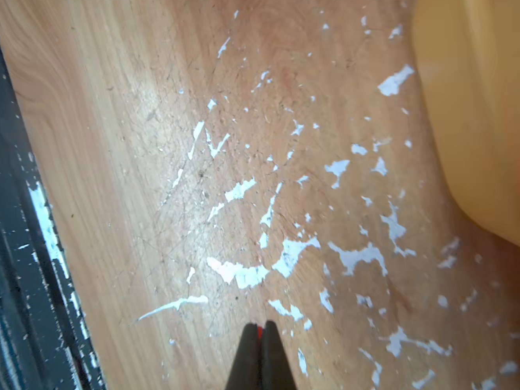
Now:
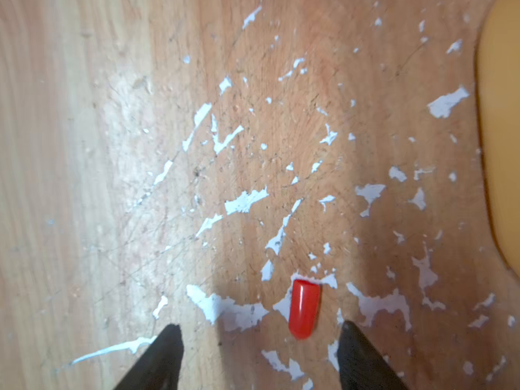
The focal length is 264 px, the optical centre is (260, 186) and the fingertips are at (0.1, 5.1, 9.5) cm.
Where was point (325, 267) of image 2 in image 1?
[308, 232]
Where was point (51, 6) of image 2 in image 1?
[84, 73]
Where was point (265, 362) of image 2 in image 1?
[272, 309]
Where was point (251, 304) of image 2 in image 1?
[255, 267]
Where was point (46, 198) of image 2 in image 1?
[103, 208]
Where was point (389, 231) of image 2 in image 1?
[358, 197]
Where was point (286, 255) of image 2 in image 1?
[276, 226]
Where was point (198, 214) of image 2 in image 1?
[207, 204]
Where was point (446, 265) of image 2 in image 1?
[411, 218]
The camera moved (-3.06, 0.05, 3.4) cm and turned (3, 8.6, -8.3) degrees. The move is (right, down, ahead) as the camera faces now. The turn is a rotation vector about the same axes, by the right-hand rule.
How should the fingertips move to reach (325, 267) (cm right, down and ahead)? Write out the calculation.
Same point in image 1: (308, 232)
Lens distortion: small
With the camera's turn undone = (308, 232) rotated by (-3, -8.6, 8.3) degrees = (260, 249)
Shift in x = 260 - 325 = -65 px
Pixels from centre = 260 - 260 = 0 px
Depth = (focal length * move right - pixels from centre * move ahead) / shift = (264 * (-3.06) - 0 * 3.4) / (-65) = (-807.84 - 0) / (-65) = -807.84 / (-65) = 12.4 cm
Right of the camera: about 3.0 cm
Down from the camera: about 3.5 cm
From the fingertips = (right, down, depth) - fingertips = (3.0, 3.5, 12.4) - (0.1, 5.1, 9.5) = (2.9, -1.6, 2.9) cm
Between the fingers? no
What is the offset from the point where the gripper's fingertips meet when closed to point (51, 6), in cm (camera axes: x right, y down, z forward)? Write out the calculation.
Same point in image 1: (84, 73)
Lens distortion: small
With the camera's turn undone = (84, 73) rotated by (-3, -8.6, 8.3) degrees = (46, 48)
Shift in y = 48 - 6 = 42 px
Pixels from centre = 48 - 186 = -138 px
Depth = (focal length * move down - pixels from centre * move ahead) / shift = (264 * 0.05 - (-138) * 3.4) / 42 = (13.2 - (-469.2)) / 42 = 482.4 / 42 = 11.5 cm
Right of the camera: about -9.1 cm
Down from the camera: about -7.3 cm
From the fingertips = (right, down, depth) - fingertips = (-9.1, -7.3, 11.5) - (0.1, 5.1, 9.5) = (-9.2, -12.4, 2.0) cm
Between the fingers? no
